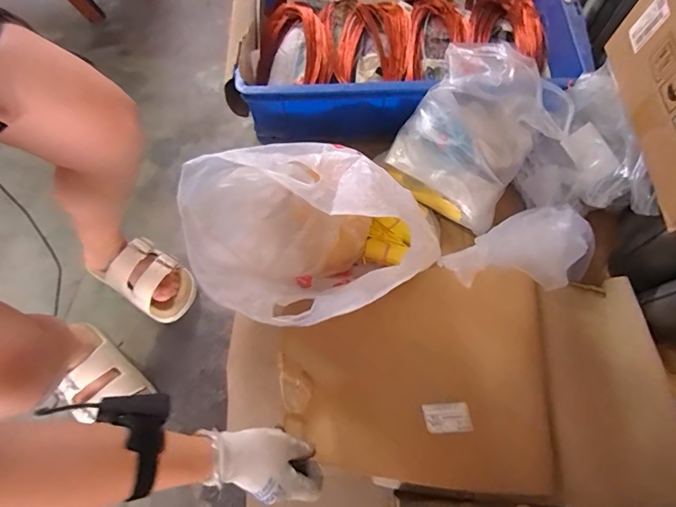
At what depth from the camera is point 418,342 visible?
781mm

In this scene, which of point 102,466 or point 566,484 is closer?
point 102,466

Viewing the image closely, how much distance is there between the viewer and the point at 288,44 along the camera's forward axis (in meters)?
0.904

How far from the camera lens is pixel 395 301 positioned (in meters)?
0.807

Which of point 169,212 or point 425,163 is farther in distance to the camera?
point 169,212

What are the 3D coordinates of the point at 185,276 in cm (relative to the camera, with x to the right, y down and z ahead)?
(-31.7, 4.8, 89.7)

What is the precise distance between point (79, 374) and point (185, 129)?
616mm

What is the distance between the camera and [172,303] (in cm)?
86.0

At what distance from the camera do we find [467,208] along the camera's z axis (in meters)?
0.759

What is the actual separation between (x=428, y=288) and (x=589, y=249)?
28.5cm

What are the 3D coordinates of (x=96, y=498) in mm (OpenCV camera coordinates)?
(-204, 208, 365)

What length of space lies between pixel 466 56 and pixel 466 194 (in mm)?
238

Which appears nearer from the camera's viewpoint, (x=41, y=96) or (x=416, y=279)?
(x=41, y=96)

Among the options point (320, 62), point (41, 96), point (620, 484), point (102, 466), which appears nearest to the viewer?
point (102, 466)

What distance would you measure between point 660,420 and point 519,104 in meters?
0.548

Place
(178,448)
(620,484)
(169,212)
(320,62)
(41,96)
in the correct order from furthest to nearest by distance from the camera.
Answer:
1. (169,212)
2. (320,62)
3. (620,484)
4. (41,96)
5. (178,448)

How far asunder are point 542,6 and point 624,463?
2.882 feet

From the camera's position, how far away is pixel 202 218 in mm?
660

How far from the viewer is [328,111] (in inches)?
33.06

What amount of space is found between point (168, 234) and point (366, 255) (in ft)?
1.738

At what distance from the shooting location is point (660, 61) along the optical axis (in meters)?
0.620

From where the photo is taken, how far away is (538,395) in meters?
0.696

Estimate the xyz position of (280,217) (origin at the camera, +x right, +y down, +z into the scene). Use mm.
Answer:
(-97, -61, 725)
